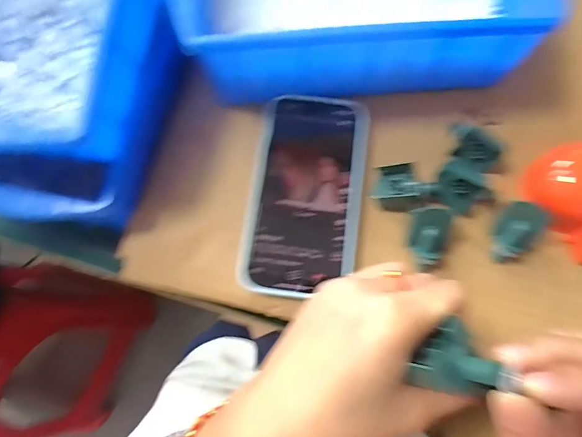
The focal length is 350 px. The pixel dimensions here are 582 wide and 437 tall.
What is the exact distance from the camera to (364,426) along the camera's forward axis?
14.1 cm

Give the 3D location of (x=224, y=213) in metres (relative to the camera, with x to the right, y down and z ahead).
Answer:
(-0.048, -0.004, 0.259)

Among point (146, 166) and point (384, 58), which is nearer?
point (384, 58)

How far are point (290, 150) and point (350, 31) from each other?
0.289 feet

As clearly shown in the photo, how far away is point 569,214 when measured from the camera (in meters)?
0.23

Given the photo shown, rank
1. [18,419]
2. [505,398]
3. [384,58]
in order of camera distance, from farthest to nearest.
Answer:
1. [18,419]
2. [384,58]
3. [505,398]

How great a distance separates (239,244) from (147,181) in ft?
0.29

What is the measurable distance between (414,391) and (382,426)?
0.02 meters

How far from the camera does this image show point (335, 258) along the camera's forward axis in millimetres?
241

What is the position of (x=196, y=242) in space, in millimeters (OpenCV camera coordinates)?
(-67, 17, 256)

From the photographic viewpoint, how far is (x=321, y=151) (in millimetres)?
259

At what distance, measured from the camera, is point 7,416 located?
698 mm

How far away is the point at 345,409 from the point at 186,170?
0.20 m

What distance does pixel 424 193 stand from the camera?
0.24 meters

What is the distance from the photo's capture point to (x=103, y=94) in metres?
0.24

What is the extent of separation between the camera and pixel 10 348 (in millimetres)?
625

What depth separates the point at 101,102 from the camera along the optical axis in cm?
24.1

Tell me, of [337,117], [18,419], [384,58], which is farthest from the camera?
[18,419]

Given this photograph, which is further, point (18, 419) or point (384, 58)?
point (18, 419)

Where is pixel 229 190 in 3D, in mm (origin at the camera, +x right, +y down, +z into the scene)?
(-45, -21, 264)

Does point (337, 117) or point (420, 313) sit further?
point (337, 117)

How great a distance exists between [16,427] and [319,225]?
0.80m

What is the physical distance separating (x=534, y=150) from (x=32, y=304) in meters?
0.78
